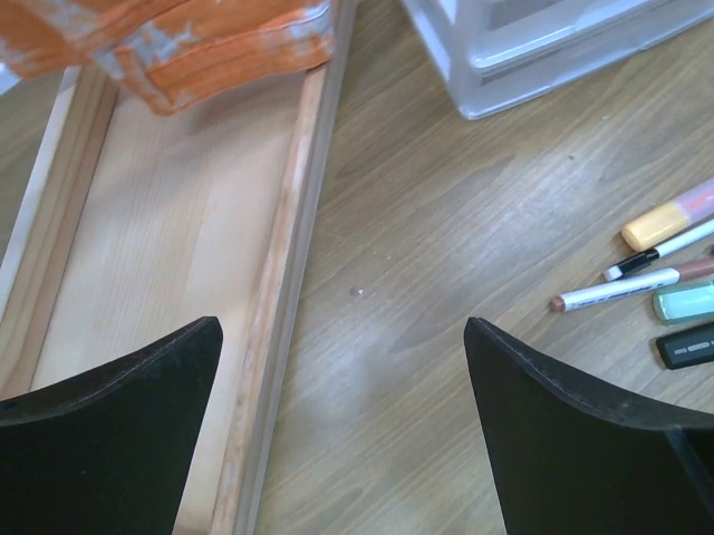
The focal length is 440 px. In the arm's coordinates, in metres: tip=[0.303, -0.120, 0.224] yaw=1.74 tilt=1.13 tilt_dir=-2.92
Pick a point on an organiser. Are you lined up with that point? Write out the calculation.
Organiser: pixel (558, 50)
Where the gripper would land if lowered straight down: (386, 360)
Error right in the picture ~ 0.138 m
Error up in the picture ~ 0.222 m
Picture right, in the arm's axes = (cos(yaw), sin(yaw)) = (cos(1.74), sin(1.74)) = (-0.168, 0.986)
Picture up, in the arm's axes = (-sin(yaw), cos(yaw)) = (-0.986, -0.168)
Move = error right * picture right + error up * picture up = 0.138 * (-0.168, 0.986) + 0.222 * (-0.986, -0.168) = (-0.242, 0.099) m
Goal = tip + move = (0.303, -0.120) + (-0.242, 0.099) = (0.061, -0.021) m
Distance to move = sqrt((-0.242)**2 + 0.099**2) = 0.261 m
Lined up (within 0.02 m)? 0.261 >= 0.02, so no
